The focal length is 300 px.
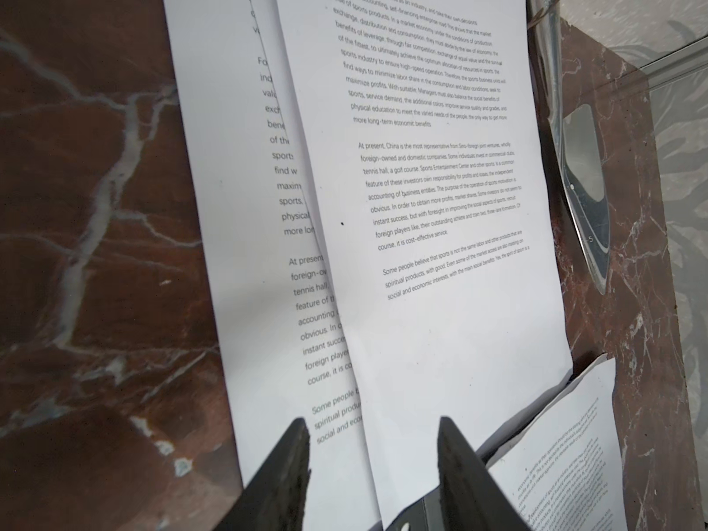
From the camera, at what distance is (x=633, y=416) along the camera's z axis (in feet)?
1.067

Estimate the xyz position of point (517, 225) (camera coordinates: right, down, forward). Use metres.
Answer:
(0.127, -0.029, 0.224)

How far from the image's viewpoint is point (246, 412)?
0.402 feet

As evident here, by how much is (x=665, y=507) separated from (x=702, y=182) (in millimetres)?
447

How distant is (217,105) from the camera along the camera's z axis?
0.408ft

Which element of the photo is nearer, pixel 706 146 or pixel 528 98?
pixel 528 98

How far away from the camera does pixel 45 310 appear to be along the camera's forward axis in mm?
98

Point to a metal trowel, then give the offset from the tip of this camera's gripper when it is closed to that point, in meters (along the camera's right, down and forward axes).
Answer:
[583,184], offset (0.209, -0.121, 0.169)

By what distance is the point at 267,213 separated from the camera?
0.132 m

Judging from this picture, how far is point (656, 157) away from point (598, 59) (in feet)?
0.710

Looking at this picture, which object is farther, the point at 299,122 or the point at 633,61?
the point at 633,61

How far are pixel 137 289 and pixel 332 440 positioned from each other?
10.0 centimetres

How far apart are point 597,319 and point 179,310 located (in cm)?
36.3

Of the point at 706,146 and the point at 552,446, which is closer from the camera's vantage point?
the point at 552,446

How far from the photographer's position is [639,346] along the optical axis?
35.0 centimetres

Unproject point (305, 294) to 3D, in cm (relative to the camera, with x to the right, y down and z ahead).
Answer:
(-2.2, 1.2, 13.9)

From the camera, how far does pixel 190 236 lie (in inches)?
4.65

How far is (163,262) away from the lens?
4.47 inches
